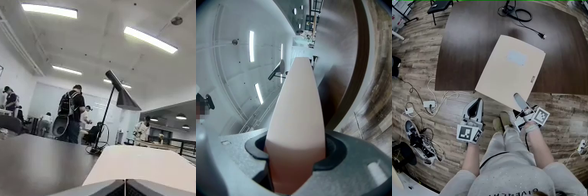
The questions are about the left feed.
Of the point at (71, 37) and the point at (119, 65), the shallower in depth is the point at (71, 37).
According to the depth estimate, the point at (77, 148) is seventy-eight centimetres from the camera.
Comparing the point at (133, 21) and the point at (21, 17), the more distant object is the point at (21, 17).
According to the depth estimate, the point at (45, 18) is three hundred eighty-eight centimetres from the camera.
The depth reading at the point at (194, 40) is two hundred eighty-two centimetres.
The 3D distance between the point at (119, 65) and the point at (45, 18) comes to three hundred forty-two centimetres.
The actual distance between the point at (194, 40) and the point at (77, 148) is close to three hundred ninety-six centimetres.
